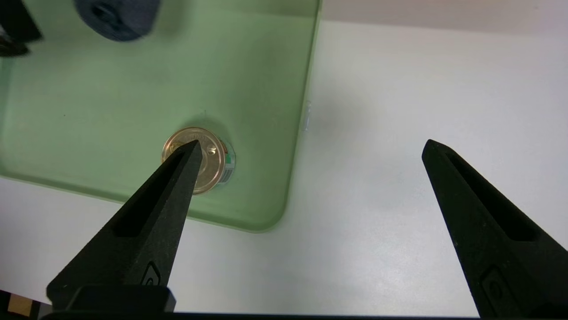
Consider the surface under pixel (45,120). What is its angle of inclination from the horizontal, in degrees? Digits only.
1

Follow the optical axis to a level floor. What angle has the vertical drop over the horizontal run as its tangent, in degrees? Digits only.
79

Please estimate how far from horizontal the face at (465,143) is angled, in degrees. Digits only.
0

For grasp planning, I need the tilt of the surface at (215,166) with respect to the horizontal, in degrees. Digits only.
3

